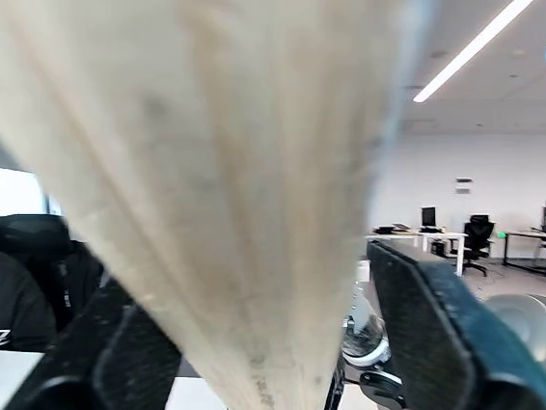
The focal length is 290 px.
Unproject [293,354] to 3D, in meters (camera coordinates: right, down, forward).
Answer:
(0.005, 0.035, 0.065)

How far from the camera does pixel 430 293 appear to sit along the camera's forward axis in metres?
0.059

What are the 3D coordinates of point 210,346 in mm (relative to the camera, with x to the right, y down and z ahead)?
(-14, 32, 65)

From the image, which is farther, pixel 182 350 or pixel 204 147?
pixel 182 350

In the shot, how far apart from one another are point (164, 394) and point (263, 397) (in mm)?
35

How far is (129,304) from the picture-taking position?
58mm

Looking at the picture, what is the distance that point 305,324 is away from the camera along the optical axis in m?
0.060

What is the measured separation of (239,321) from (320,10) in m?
0.052

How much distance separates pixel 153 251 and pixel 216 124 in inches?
0.99

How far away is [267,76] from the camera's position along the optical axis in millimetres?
34

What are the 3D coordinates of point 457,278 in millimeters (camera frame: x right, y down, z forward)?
(40, 16, 63)

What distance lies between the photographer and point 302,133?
0.037 metres

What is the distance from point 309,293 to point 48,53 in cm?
5.1

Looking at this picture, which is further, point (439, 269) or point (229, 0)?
point (439, 269)

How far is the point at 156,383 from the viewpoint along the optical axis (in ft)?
0.187

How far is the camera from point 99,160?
0.039 metres

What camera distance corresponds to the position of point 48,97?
0.036m

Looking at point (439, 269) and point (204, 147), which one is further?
point (439, 269)

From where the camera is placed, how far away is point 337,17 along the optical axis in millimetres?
32

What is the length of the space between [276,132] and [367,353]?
368mm
